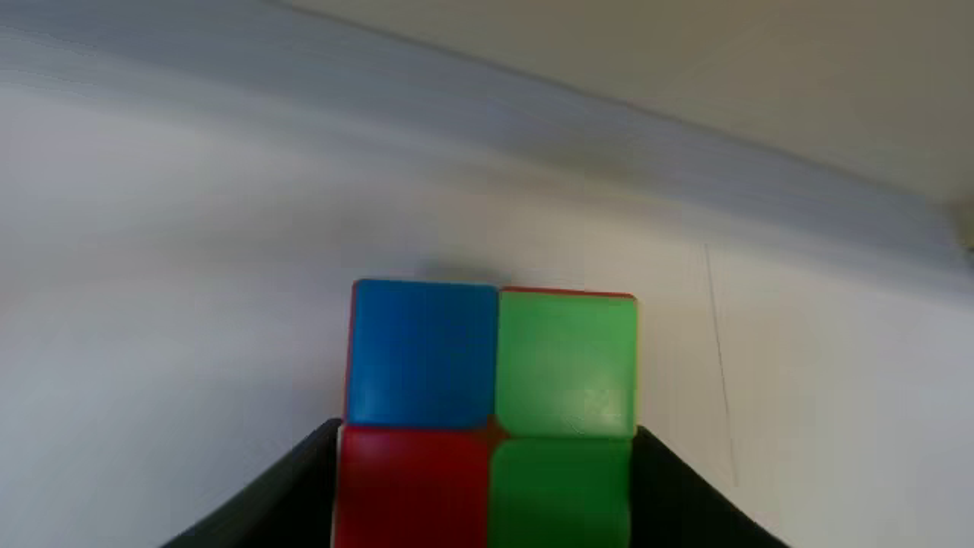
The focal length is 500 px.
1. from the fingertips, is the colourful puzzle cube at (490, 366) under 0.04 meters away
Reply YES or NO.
YES
